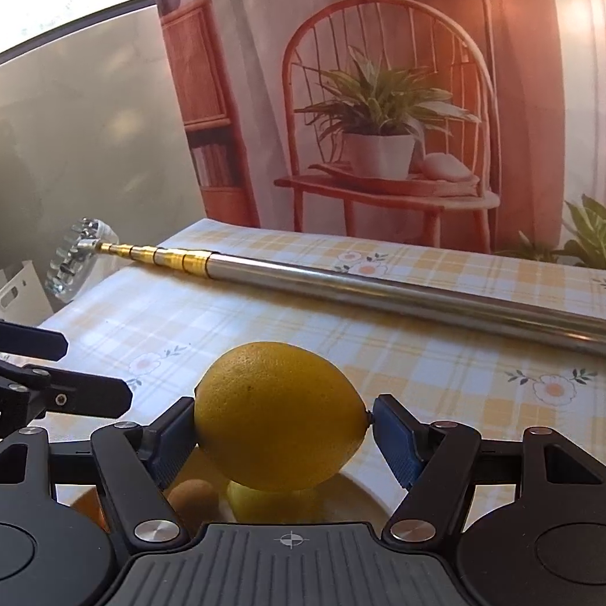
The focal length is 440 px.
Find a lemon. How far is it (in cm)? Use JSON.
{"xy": [278, 416], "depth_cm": 11.6}
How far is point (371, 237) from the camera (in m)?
0.847
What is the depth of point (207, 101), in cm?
90.1
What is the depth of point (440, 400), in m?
0.269
